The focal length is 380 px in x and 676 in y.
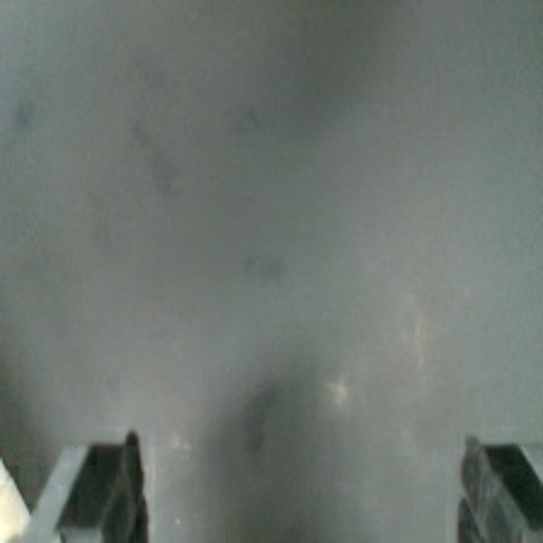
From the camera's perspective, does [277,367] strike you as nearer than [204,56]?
No

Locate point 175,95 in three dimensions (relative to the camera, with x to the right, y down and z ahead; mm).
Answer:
(-32, -31, 122)

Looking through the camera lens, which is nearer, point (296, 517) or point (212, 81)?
point (212, 81)

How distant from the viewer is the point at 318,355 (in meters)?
0.147

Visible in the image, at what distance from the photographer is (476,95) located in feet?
0.410

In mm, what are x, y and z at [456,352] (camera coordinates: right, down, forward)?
(70, 19, 148)

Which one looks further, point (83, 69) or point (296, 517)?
point (296, 517)

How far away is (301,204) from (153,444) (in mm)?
81

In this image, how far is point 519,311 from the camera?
14.5 cm

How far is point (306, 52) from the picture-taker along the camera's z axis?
12.0cm

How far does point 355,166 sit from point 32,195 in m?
0.108

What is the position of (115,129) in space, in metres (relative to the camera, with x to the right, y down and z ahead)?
(-0.052, -0.025, 0.124)

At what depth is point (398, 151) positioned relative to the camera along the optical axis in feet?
0.422

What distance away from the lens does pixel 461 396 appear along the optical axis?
0.153m

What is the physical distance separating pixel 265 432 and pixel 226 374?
22 millimetres

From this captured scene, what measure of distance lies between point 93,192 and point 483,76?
0.426 ft

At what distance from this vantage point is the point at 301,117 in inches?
4.93

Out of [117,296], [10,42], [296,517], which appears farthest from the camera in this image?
[296,517]

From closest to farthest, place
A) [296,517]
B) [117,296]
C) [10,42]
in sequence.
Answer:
1. [10,42]
2. [117,296]
3. [296,517]

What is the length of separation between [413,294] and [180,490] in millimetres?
104

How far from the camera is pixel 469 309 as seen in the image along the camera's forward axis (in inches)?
5.66

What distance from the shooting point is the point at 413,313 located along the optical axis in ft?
0.471

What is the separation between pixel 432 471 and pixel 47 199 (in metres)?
0.159
